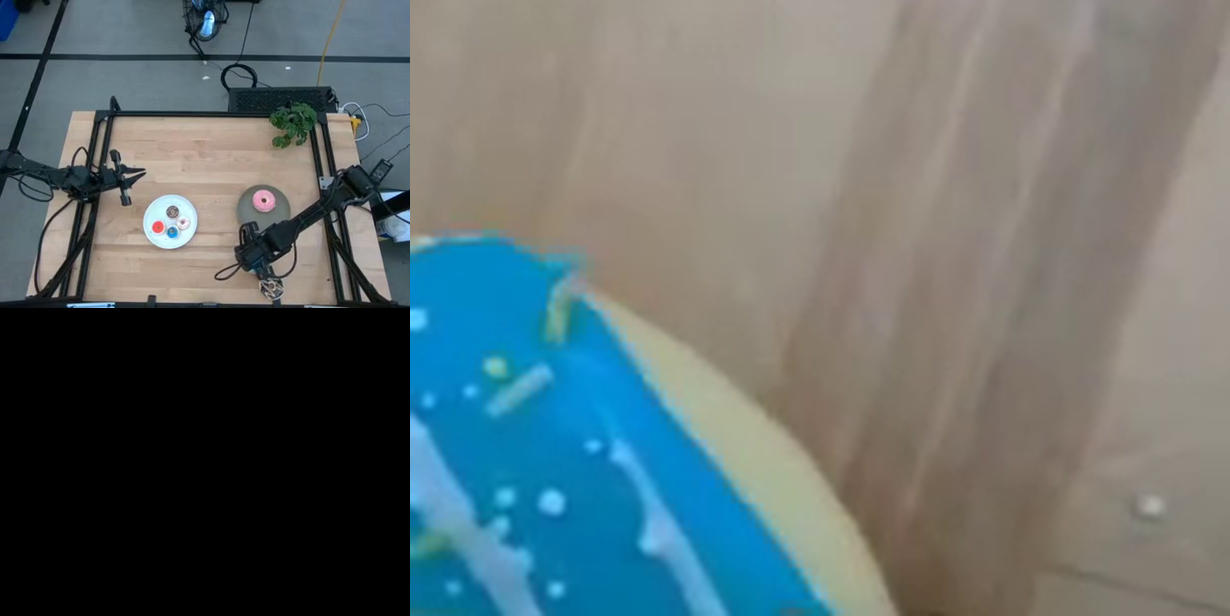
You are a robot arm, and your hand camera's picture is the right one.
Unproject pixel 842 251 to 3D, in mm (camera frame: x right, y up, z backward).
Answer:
(1, 4, -102)

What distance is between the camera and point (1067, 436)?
0.105 metres

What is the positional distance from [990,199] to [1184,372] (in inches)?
0.77

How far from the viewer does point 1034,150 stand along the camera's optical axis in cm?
10.4

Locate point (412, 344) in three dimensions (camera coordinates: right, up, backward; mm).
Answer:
(-25, -2, -77)

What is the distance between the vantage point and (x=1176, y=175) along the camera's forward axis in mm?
106

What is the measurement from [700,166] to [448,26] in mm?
22

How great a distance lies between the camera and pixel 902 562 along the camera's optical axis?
0.103 meters

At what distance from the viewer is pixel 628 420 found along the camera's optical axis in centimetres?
7.9

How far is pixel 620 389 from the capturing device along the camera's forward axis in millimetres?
80

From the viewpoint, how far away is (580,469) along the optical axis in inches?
3.05

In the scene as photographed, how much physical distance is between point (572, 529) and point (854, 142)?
3.9 cm

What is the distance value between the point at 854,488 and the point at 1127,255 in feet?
0.087

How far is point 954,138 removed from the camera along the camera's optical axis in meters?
0.103

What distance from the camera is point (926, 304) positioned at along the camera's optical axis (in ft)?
0.337

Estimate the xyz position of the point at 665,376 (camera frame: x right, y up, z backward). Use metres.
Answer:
(-0.010, -0.004, -0.083)
